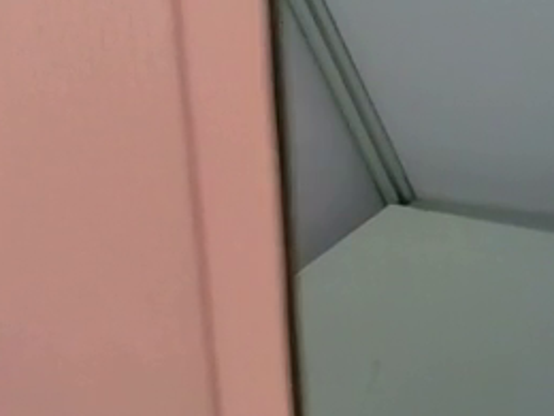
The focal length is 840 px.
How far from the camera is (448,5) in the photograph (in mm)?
726

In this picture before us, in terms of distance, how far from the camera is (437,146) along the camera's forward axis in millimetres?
849

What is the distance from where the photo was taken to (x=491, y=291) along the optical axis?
2.249 feet

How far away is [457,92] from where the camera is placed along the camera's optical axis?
780 mm

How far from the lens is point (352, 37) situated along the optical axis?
0.866 m

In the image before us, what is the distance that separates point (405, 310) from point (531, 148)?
0.581 feet

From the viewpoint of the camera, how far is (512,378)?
581mm

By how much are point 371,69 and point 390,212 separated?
0.491ft

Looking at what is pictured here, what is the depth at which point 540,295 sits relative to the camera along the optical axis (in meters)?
0.651

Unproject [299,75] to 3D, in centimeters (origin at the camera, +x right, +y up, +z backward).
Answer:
(2.2, 14.3, -91.1)

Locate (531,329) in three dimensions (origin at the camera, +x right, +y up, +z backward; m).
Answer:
(0.181, -0.087, -0.618)

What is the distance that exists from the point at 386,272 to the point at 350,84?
0.744ft

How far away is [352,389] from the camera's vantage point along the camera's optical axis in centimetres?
65.2

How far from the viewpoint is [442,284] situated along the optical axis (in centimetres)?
72.5

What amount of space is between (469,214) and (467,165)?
0.202 ft

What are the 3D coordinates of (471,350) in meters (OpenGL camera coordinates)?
(0.141, -0.105, -0.628)
